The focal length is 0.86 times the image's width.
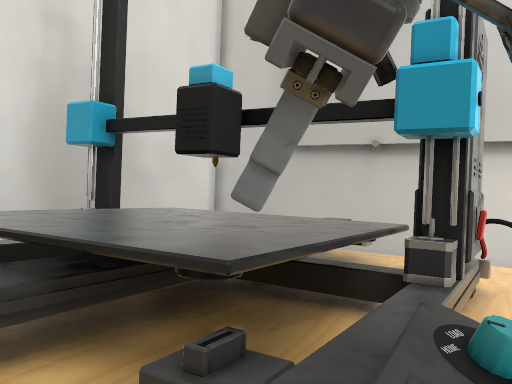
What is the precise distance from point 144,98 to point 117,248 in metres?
0.802

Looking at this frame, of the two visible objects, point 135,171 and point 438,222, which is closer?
point 438,222

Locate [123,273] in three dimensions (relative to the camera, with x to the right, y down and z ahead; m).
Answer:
(-0.111, 0.068, 0.371)

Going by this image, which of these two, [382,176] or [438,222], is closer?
[438,222]

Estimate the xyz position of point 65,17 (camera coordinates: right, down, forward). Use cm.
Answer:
(-35.8, -32.8, 83.0)

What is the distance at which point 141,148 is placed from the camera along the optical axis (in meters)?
1.005

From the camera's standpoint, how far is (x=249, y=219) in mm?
538

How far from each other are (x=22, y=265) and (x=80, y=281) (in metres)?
0.059

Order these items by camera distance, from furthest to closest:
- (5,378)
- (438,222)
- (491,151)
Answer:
1. (491,151)
2. (438,222)
3. (5,378)

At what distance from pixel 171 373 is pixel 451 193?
0.330 metres

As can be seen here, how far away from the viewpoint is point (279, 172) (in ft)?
0.839

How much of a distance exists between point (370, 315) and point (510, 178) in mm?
720

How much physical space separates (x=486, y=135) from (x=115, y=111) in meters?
0.700

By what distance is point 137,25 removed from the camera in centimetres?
98.2

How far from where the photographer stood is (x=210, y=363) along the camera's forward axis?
19.3cm

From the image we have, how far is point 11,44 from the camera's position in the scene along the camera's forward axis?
29.38 inches

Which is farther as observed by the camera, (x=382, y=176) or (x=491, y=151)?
(x=382, y=176)

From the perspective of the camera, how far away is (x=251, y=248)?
0.898ft

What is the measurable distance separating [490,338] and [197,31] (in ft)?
3.614

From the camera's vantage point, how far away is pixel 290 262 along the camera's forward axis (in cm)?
52.1

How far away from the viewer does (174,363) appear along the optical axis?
0.203m

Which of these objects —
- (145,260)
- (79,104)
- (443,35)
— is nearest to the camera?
(145,260)

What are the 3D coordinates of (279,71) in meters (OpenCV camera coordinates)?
(0.061, -0.312, 1.144)
